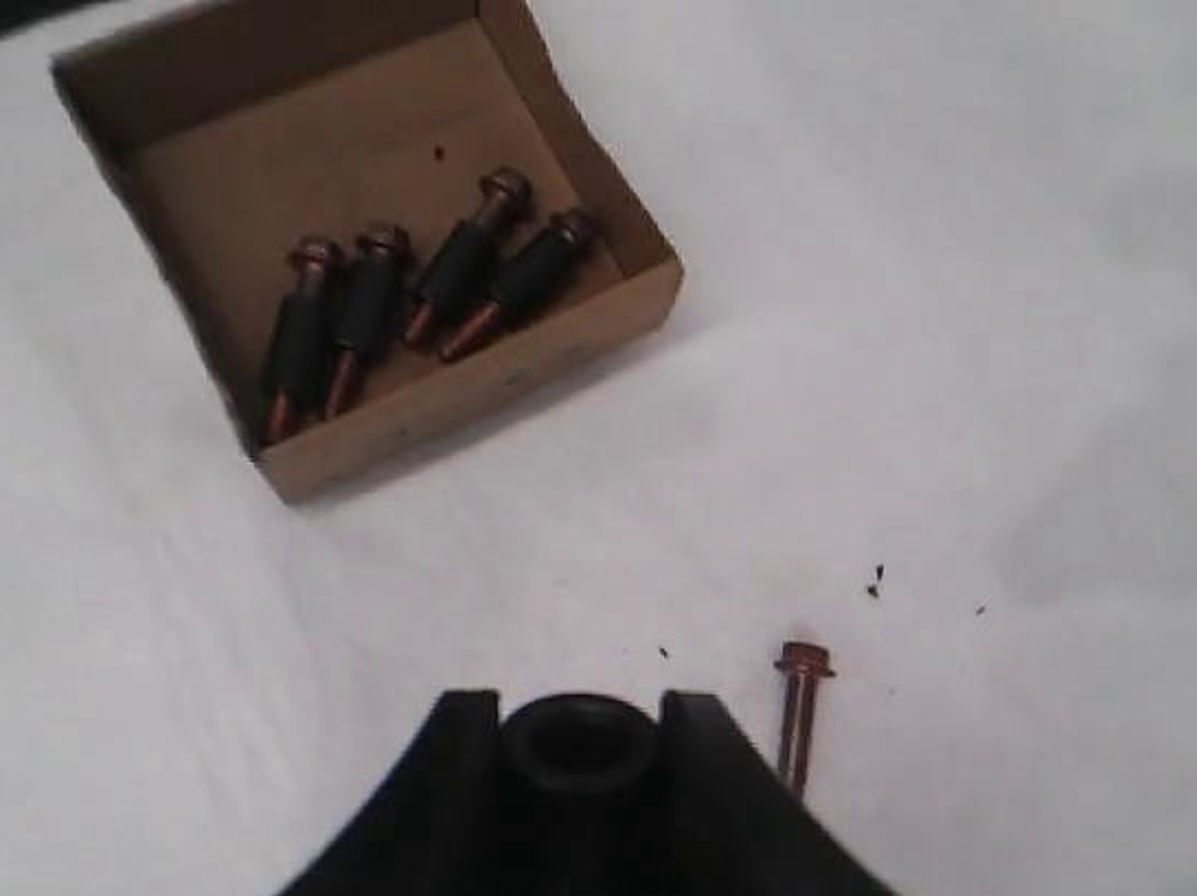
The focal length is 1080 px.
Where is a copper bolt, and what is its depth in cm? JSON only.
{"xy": [801, 662], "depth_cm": 36.2}
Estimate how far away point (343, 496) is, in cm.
37.3
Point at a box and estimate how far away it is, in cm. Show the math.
Location: (251, 125)
Edges: (174, 288), (559, 88)
Span in the image = √((559 - 174)² + (288 - 88)²) = 434 px
True span ≈ 15.0 cm
Depth = focal length · true span / span in the image = 1080 · 15.0 / 434 = 37.3 cm
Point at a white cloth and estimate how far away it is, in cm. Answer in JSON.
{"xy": [961, 351], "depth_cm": 40.9}
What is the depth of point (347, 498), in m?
0.37
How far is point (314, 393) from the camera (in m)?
0.36
